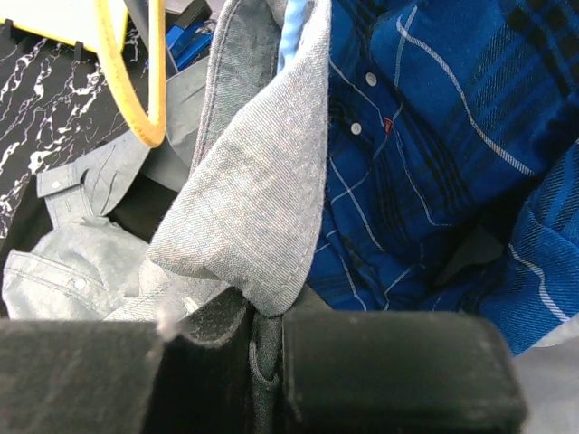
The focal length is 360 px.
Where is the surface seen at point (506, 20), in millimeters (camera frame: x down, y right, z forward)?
(-74, 80, 130)

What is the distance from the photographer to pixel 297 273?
96 millimetres

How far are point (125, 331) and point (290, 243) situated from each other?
64 millimetres

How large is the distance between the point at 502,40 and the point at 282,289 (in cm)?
12.8

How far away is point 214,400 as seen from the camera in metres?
0.042

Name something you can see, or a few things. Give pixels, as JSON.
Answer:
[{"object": "hanger", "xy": [288, 41]}]

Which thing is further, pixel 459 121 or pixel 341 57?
pixel 341 57

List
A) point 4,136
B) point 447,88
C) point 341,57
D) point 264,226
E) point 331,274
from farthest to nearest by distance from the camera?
point 4,136 > point 331,274 > point 341,57 > point 447,88 > point 264,226

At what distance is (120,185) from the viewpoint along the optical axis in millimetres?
462

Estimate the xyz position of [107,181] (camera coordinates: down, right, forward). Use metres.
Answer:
(-0.052, -0.243, 0.470)

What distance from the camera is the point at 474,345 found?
33 millimetres

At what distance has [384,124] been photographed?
0.970 ft

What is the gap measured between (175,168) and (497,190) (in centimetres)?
40.3

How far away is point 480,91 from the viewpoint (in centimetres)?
15.7

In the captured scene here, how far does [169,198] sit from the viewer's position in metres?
0.497

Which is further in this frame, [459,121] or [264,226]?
[459,121]

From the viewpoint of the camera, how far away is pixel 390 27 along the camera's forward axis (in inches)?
7.65
